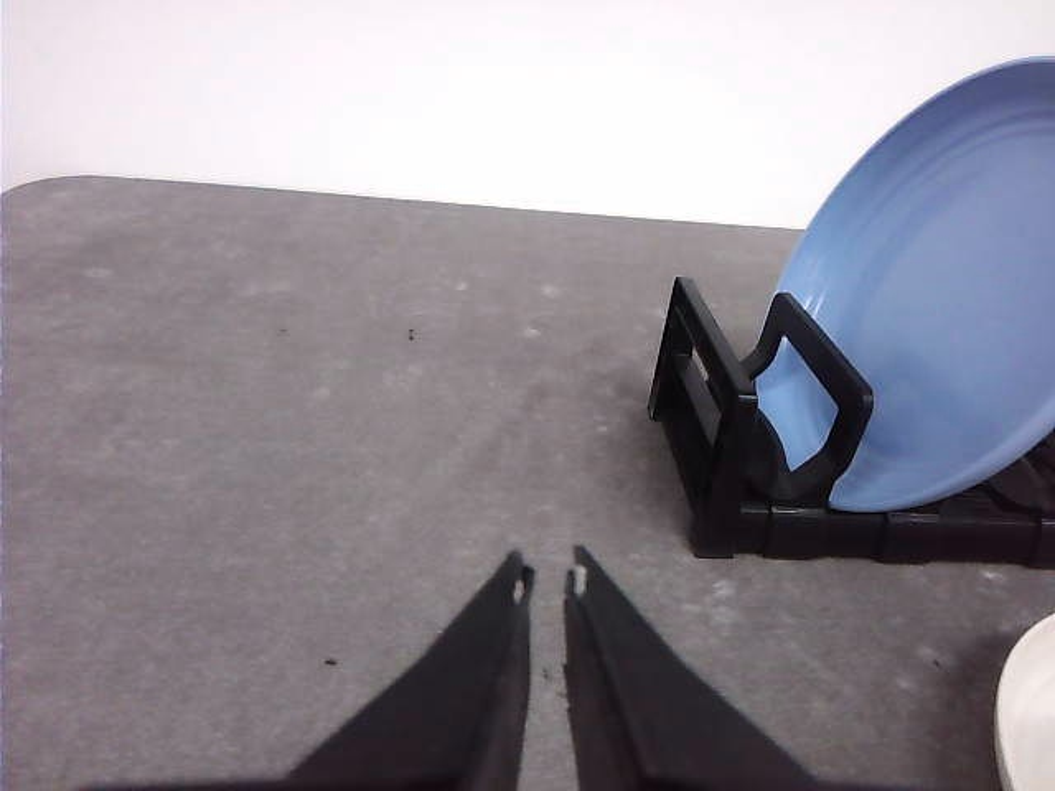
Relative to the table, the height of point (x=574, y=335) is 0 millimetres.
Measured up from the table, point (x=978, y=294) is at 106 millimetres.
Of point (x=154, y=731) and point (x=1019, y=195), point (x=154, y=731) is lower.
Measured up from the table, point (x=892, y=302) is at 82 millimetres.
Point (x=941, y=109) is 167 millimetres above the table.
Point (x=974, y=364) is 85 millimetres above the table.
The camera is 212 millimetres above the table.
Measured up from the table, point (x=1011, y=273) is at 119 millimetres.
